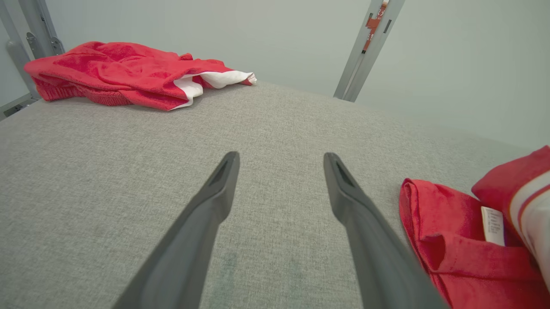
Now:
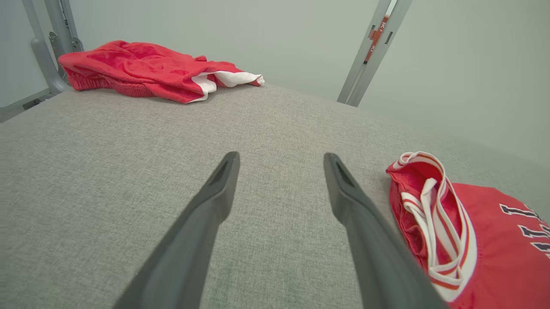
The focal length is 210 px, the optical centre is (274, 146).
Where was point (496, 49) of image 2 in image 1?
[499, 36]
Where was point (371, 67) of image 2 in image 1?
[370, 56]
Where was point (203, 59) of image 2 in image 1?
[189, 58]
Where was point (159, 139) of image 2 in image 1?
[137, 156]
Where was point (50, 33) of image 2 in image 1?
[28, 34]
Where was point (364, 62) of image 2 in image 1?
[362, 52]
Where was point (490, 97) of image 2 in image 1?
[492, 86]
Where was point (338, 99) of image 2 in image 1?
[335, 94]
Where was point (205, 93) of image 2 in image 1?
[190, 98]
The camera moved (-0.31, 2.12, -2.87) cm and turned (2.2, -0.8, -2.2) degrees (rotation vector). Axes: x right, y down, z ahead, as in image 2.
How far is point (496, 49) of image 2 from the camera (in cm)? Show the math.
In image 1: (499, 36)
Lens distortion: too large to triangulate
Estimated depth: about 58.1 cm
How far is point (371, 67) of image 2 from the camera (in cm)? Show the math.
In image 1: (370, 56)
Lens distortion: small
Without the rotation = (370, 56) rotated by (-2.2, 0.8, 2.2) degrees = (375, 69)
Disparity in x = 375 - 371 = 4 px, too small to triangulate
Estimated depth: about 66.8 cm
